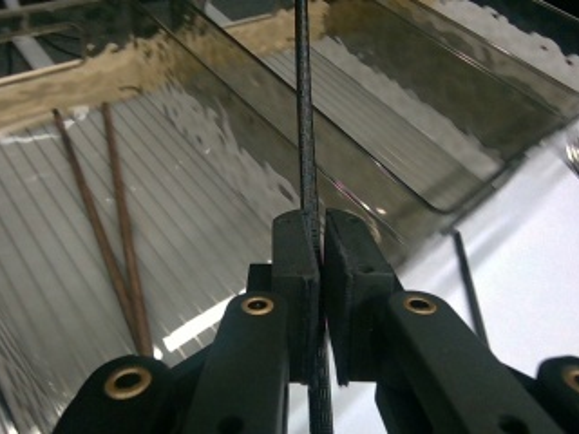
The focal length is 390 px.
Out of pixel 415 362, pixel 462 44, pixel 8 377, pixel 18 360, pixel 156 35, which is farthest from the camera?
pixel 462 44

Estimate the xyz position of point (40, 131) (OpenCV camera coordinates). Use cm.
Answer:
(-17.7, -6.1, 27.2)

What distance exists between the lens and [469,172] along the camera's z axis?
0.334 metres

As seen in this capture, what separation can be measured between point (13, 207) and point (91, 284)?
0.075 meters

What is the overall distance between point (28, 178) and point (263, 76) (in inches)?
6.50

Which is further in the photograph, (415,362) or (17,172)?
(17,172)

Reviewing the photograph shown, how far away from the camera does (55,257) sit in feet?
0.722

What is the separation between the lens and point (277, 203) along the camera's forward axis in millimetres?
241

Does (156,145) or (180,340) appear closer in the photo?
(180,340)

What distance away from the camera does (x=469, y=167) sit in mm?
335

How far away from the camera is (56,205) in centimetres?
24.0

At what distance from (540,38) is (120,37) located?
41.1cm

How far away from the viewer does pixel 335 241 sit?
0.091 metres

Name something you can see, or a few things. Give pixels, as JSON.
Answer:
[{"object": "black chopstick", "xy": [304, 136]}]

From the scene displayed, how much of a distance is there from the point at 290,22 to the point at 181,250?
0.272 m

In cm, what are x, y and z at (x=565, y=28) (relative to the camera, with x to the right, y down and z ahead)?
(27.4, -18.8, 39.5)

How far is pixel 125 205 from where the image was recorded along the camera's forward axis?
24.8cm

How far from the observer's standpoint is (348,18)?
0.374 metres
